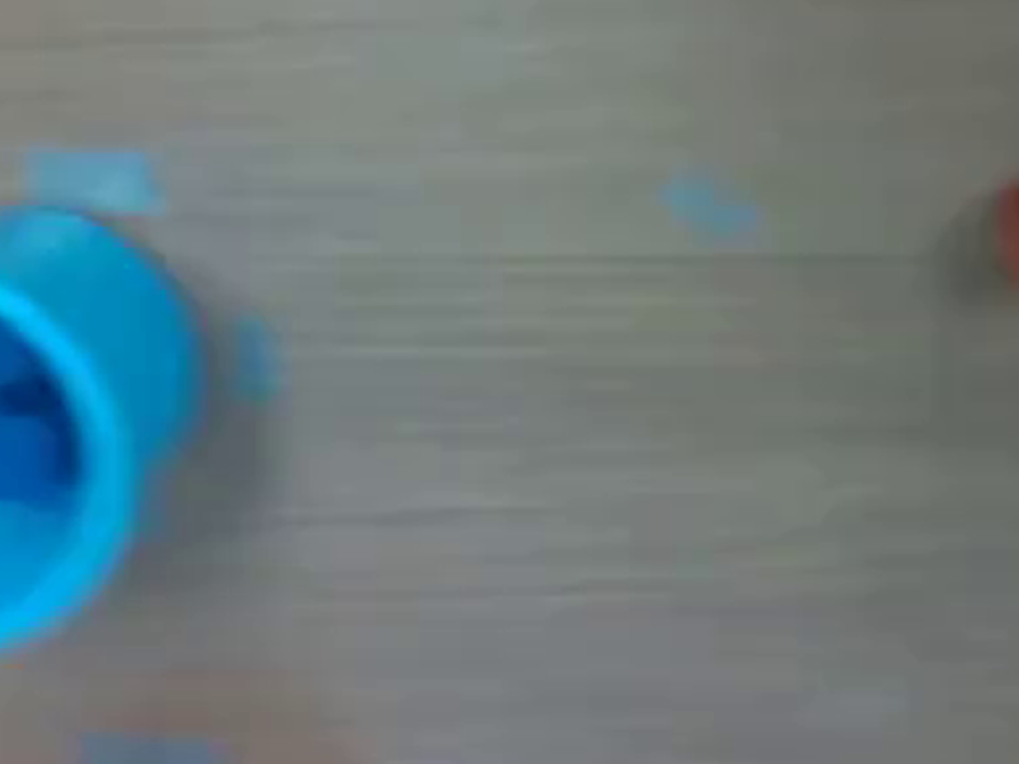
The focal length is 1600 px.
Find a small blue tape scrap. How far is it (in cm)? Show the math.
Position in the image: (117, 183)
Opposite edges: (26, 179), (155, 184)
Size in the image = √((155 − 26)² + (184 − 179)²) = 129 px
Real size ≈ 3.4 cm
Depth = focal length × real size / size in the image = 1600 × 3.4 / 129 = 42.2 cm
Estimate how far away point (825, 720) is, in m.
0.447
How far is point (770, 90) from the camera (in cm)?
39.3
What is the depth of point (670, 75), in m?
0.394
